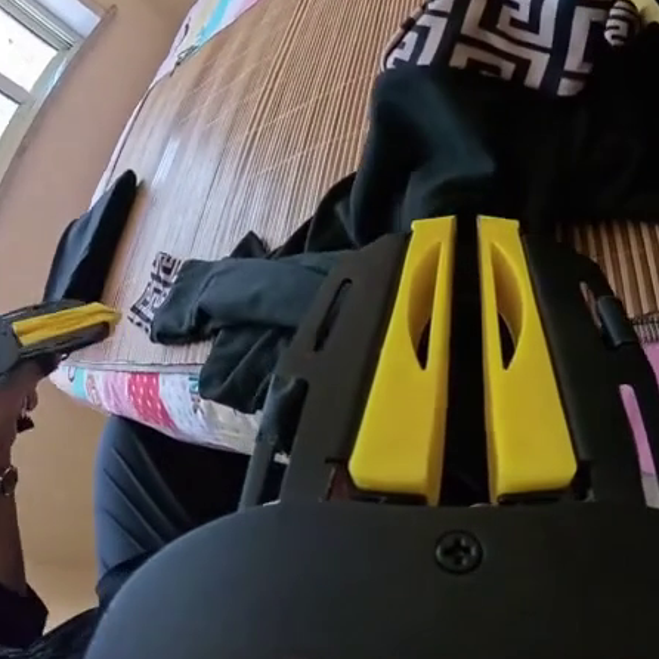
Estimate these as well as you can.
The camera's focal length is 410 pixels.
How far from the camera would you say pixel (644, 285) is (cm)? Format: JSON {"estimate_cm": 19.5}
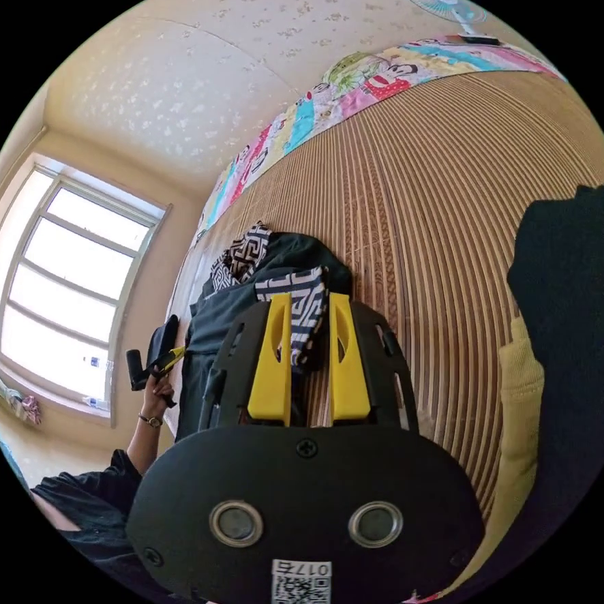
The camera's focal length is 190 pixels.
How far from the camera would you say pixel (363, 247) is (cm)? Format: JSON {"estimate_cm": 23.1}
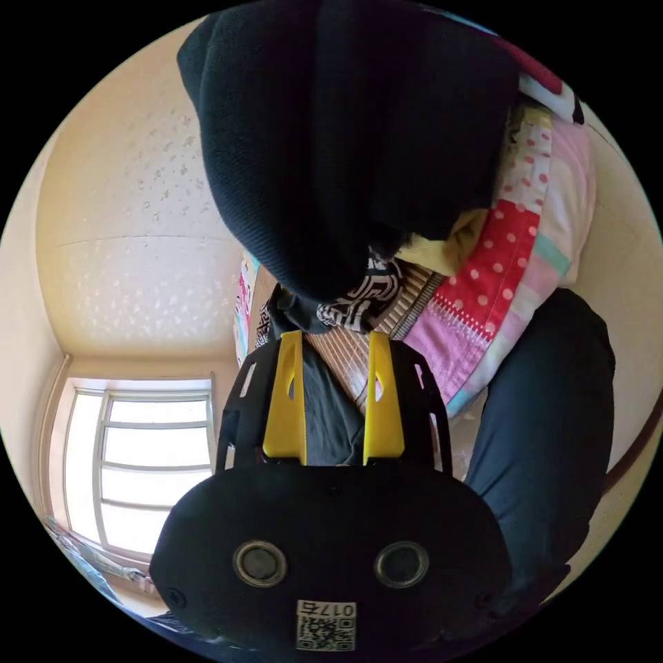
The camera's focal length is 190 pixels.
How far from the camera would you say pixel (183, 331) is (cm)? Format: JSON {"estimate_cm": 178.3}
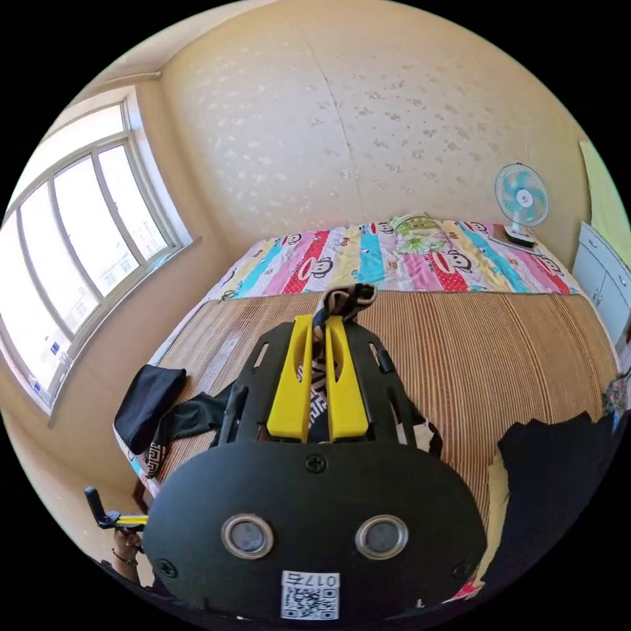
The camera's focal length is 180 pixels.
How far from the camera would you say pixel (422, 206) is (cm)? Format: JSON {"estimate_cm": 103.3}
